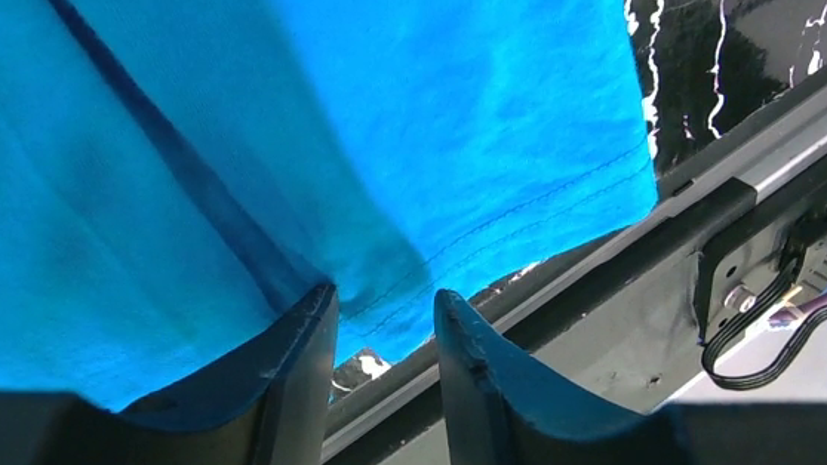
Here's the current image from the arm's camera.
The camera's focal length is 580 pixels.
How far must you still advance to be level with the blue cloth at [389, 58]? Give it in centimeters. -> 2.3 cm
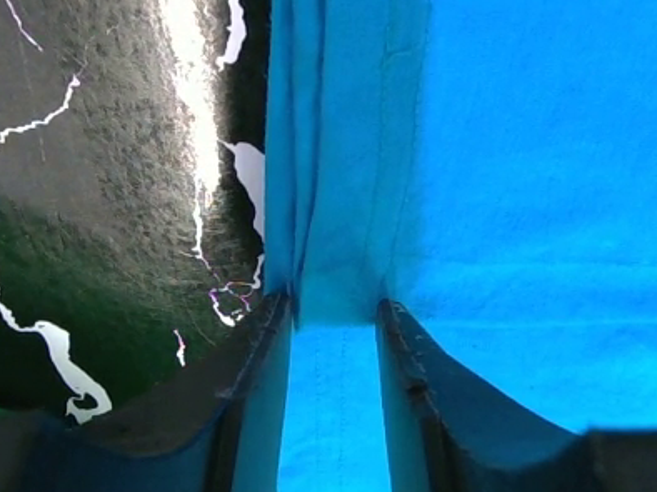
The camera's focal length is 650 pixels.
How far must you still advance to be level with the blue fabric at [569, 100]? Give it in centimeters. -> 2.1 cm
